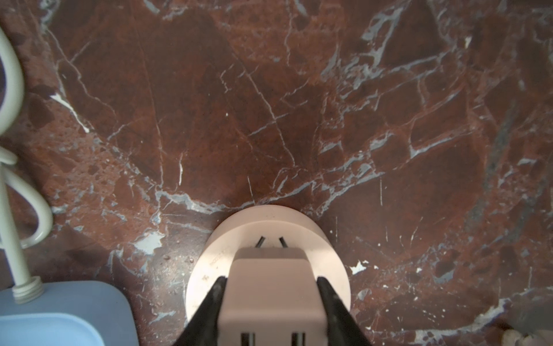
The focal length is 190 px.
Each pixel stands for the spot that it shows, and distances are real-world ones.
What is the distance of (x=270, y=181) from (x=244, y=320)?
0.269ft

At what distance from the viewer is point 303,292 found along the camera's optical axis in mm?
77

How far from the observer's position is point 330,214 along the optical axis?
0.473 ft

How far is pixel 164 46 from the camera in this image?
4.63 inches

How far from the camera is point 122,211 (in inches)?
5.23

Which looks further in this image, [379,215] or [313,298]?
[379,215]

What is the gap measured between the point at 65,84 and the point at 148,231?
0.323 feet

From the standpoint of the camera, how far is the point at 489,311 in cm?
17.0

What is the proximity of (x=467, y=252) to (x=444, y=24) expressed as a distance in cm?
16.2

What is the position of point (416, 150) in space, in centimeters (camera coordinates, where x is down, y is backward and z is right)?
(-1.6, -14.0, 10.7)

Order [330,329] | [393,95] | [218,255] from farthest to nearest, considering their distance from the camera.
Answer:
1. [393,95]
2. [218,255]
3. [330,329]

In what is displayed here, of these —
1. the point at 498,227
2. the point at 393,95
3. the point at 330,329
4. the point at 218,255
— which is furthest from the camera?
the point at 498,227

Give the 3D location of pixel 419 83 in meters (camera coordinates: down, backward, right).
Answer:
(-0.058, -0.132, 0.102)

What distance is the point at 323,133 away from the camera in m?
0.134

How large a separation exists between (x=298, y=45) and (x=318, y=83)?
2.5 cm

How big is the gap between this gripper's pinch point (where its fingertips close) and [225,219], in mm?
58

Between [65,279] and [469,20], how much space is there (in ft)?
1.054

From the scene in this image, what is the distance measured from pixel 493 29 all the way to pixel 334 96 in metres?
0.114

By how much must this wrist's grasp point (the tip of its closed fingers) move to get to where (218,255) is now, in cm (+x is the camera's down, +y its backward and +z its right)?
(-0.7, -1.8, -2.8)

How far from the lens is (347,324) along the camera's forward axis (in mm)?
64

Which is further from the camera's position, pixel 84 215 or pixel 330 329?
pixel 84 215

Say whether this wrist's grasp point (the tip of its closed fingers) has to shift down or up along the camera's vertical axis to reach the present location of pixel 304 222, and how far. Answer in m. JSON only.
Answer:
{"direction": "up", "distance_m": 0.023}

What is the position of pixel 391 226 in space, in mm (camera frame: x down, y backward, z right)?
(38, -150, 94)

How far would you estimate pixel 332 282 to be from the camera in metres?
0.118

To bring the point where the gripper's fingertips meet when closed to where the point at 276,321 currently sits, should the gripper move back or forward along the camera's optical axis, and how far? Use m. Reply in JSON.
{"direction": "back", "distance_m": 0.027}

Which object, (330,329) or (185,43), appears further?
(185,43)

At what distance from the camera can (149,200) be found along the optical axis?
0.436 feet
